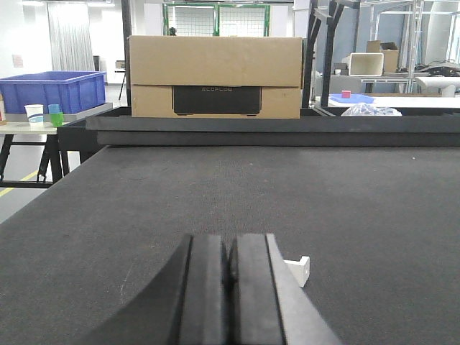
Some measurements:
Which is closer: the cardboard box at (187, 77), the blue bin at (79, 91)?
The cardboard box
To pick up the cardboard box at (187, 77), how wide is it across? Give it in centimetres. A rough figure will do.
21 cm
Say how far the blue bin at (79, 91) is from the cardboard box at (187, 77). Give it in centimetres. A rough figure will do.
82 cm
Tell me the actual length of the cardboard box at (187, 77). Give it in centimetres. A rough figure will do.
45 cm
